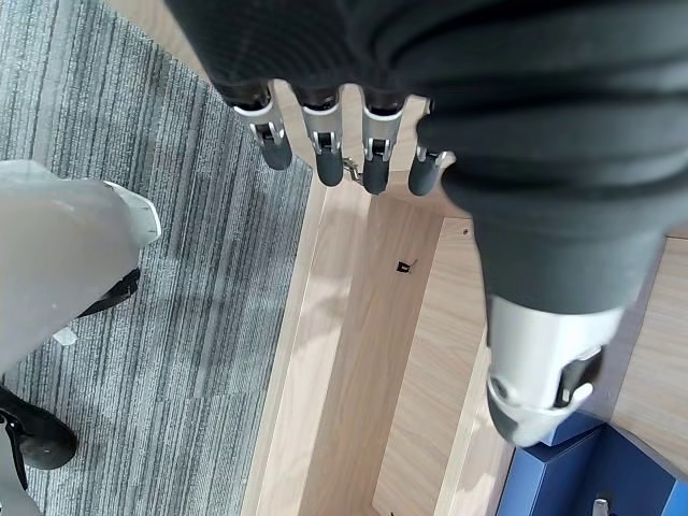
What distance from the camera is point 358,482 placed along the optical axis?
2.760ft

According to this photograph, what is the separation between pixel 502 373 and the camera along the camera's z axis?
82 mm

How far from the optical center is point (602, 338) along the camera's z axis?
67mm

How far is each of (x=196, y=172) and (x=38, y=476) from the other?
0.529m

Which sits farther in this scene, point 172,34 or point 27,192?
point 172,34

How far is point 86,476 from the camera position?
55.3 cm

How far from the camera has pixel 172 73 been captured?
0.499 m

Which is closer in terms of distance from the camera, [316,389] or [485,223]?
[485,223]

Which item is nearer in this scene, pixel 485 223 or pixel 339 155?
pixel 485 223

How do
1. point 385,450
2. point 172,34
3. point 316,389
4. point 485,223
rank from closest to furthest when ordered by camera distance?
point 485,223
point 172,34
point 316,389
point 385,450

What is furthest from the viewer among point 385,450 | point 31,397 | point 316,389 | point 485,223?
point 385,450

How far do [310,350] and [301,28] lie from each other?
65.0cm

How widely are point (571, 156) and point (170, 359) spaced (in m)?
0.658

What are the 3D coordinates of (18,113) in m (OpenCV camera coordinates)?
(-0.417, -0.206, 0.422)

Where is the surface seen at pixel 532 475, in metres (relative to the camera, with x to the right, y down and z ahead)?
(0.219, 0.239, 0.407)

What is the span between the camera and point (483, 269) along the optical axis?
0.072 metres

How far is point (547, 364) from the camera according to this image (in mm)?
72

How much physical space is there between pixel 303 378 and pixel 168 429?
253mm

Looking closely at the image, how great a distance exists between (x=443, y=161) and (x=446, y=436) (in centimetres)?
75.3

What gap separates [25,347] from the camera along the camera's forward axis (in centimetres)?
14.7

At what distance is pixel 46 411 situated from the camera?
494 mm

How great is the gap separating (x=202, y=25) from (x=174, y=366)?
0.632m

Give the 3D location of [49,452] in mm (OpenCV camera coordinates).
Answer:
(-433, 253, 485)
